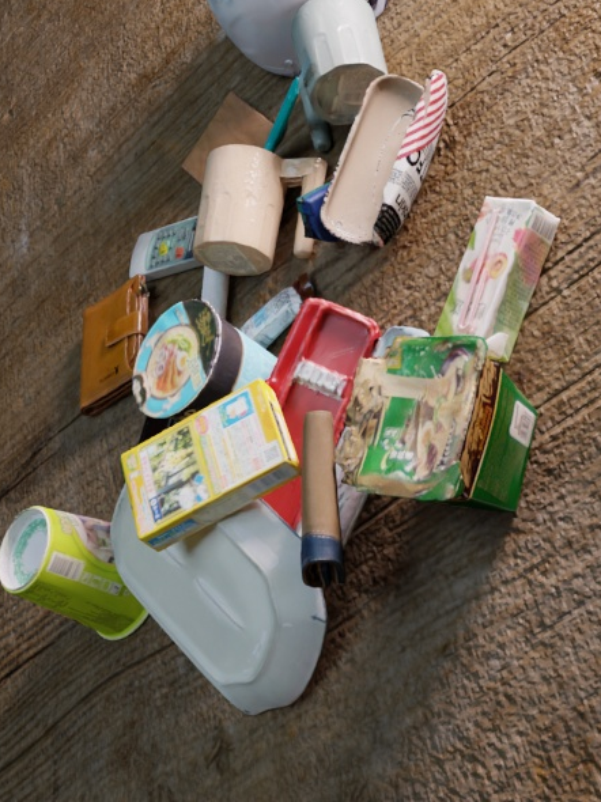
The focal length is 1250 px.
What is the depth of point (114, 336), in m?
1.321
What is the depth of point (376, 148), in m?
1.060
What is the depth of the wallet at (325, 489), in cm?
92.5
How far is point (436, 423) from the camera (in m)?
0.843
